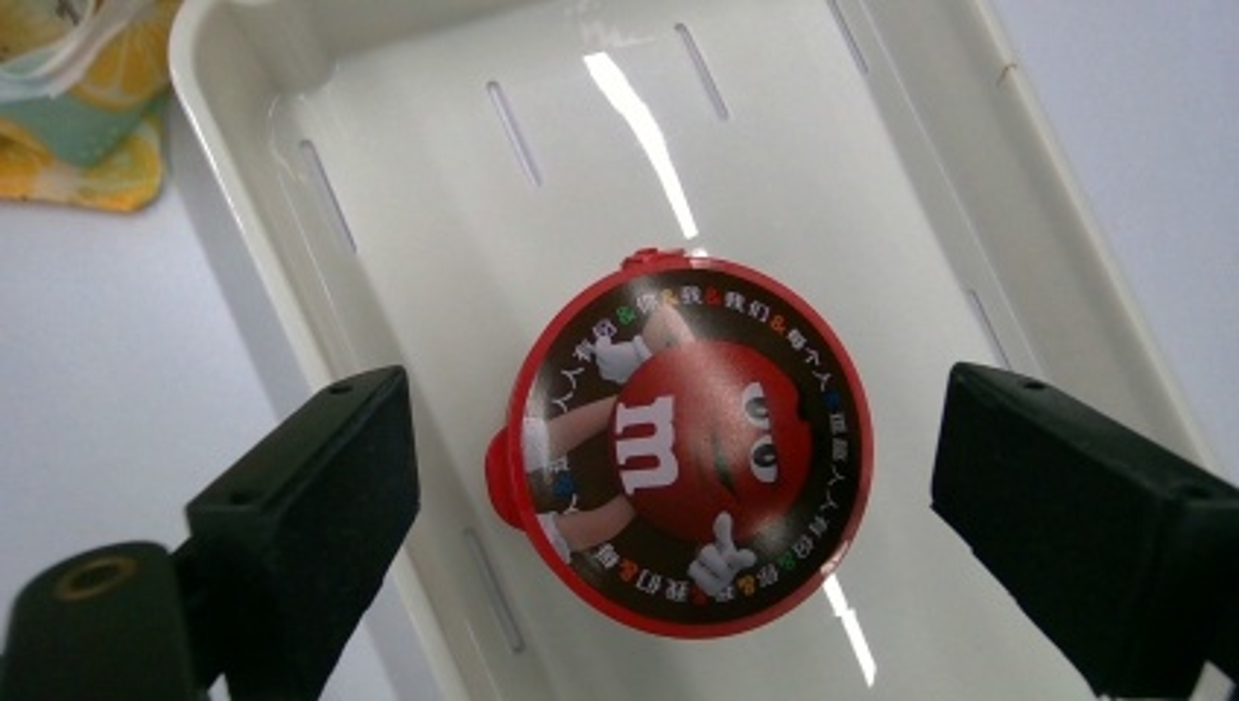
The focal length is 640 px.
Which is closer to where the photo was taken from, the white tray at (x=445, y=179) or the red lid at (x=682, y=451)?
The red lid sits closer.
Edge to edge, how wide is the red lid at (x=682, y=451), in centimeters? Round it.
It's about 6 cm across.
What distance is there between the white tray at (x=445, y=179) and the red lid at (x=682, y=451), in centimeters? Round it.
I get 12 cm.
